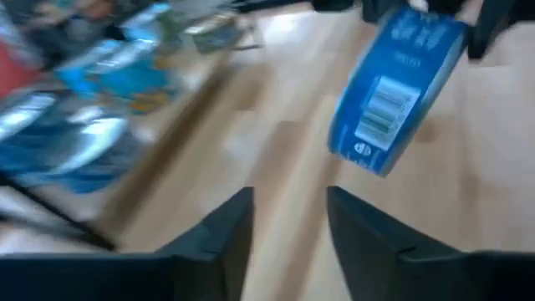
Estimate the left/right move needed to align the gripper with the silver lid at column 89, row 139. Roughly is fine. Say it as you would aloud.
one hundred eighty-six millimetres to the left

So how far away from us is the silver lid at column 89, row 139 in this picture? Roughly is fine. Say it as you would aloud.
two hundred sixty-three millimetres

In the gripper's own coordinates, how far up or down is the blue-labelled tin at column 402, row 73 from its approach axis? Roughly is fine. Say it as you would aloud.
forty-nine millimetres up

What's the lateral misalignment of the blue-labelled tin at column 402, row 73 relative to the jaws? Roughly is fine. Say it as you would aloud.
forty-two millimetres to the right

